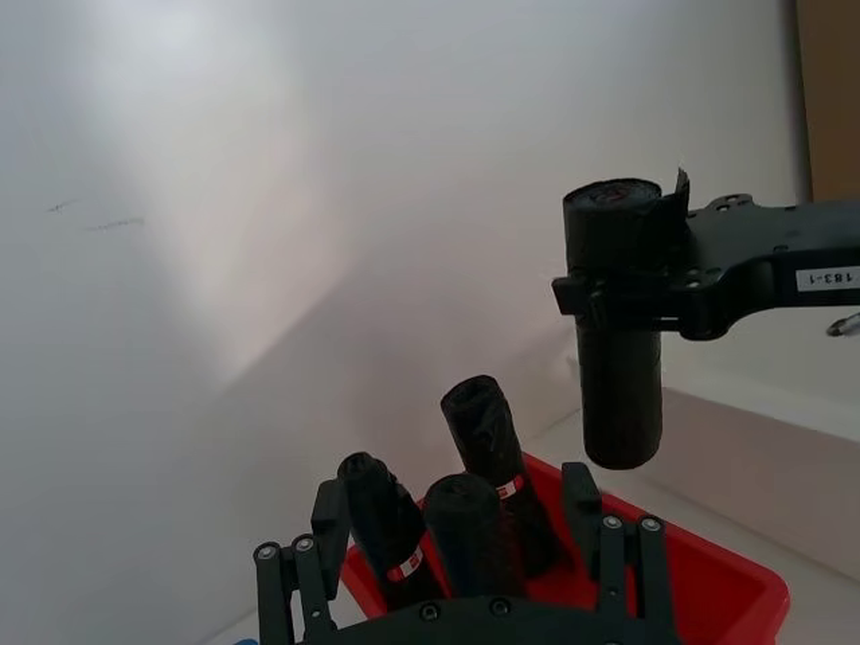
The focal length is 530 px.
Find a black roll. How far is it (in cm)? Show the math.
Position in the image: (466, 518)
Edge pixels: (435, 547), (510, 529)
Span in the image = sqrt((510 - 435)^2 + (547 - 529)^2) = 77 px
True span ≈ 3.8 cm
Distance from the camera = focal length * true span / span in the image = 530 * 3.8 / 77 = 26.2 cm
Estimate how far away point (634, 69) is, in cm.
59.4
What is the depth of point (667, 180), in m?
0.637
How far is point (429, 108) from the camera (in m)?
0.496
